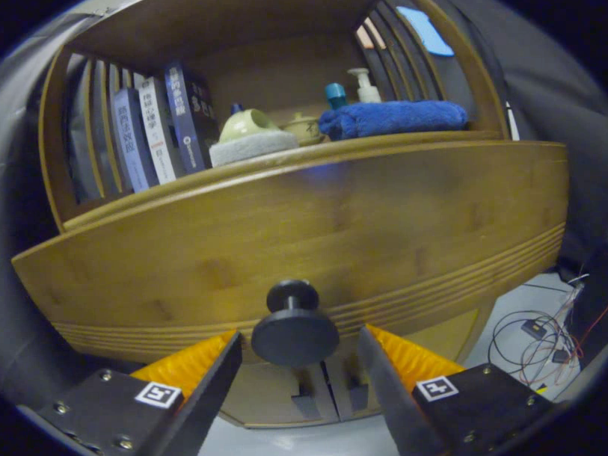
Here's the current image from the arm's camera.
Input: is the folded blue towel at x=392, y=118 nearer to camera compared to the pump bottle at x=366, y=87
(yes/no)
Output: Yes
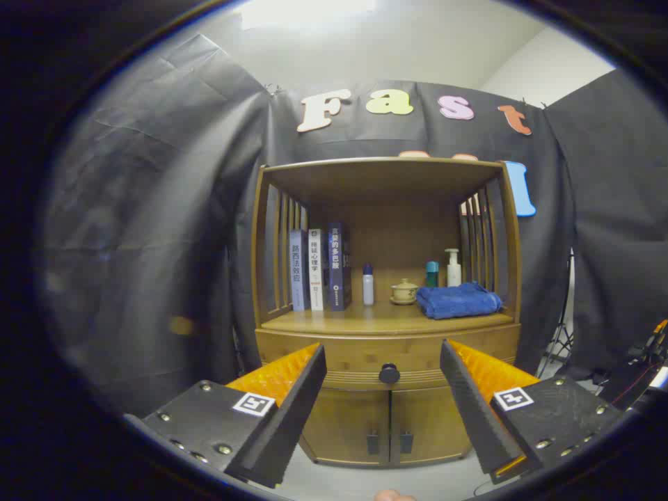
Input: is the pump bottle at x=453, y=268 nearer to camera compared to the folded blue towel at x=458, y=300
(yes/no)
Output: No
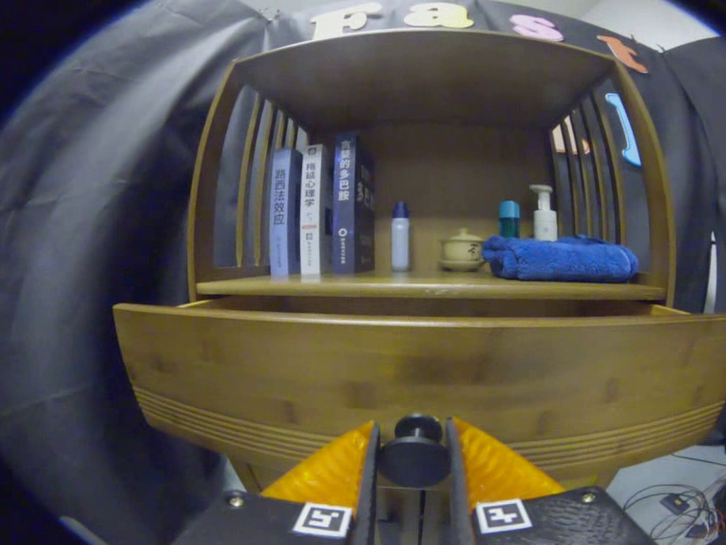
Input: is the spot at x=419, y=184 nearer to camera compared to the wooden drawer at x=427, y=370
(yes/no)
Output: No
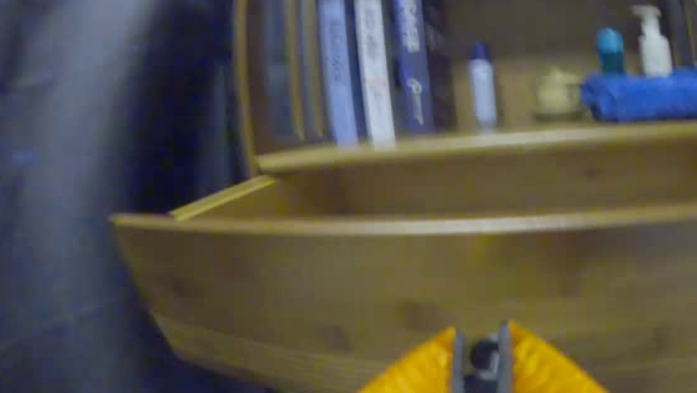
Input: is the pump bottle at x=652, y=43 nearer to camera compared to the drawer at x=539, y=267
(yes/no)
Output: No
